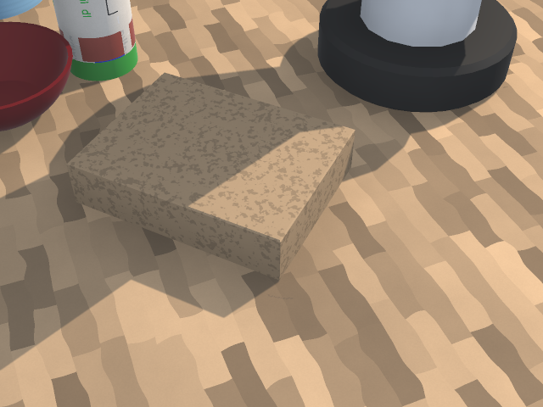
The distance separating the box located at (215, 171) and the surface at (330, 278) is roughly 3.3 in.
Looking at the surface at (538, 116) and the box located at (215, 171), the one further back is the surface at (538, 116).
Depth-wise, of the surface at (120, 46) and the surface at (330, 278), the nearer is the surface at (330, 278).
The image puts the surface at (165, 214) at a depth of 15.2 in.
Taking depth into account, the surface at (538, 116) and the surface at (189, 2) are 11.3 in apart.
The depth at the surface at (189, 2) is 23.2 in.
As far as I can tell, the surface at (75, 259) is 15.3 in from the camera.
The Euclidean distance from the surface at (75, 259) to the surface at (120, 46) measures 7.0 in.
